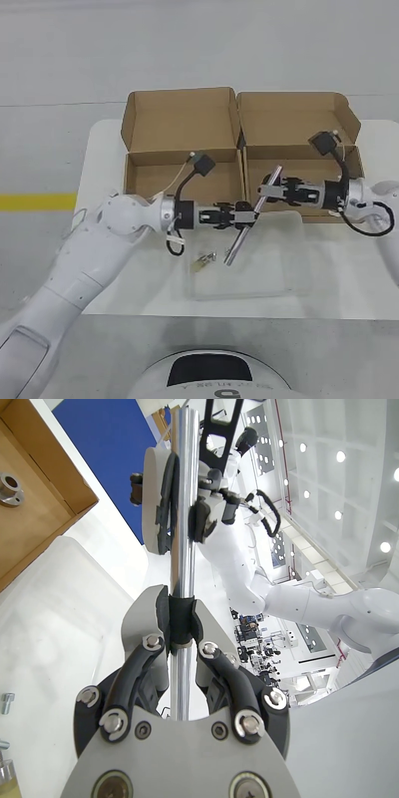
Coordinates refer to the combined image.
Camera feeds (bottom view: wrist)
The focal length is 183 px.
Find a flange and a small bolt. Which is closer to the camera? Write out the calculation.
Flange: at (4, 487), depth ≈ 23.7 cm
Small bolt: at (8, 702), depth ≈ 18.6 cm
Depths: 18.6 < 23.7
Closer to the camera: small bolt
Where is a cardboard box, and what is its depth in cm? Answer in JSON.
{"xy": [40, 486], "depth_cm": 32.0}
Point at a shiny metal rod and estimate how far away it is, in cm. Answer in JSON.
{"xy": [185, 575], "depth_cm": 12.1}
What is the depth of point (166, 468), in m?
0.103
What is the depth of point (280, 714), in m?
0.066
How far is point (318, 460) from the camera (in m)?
4.646
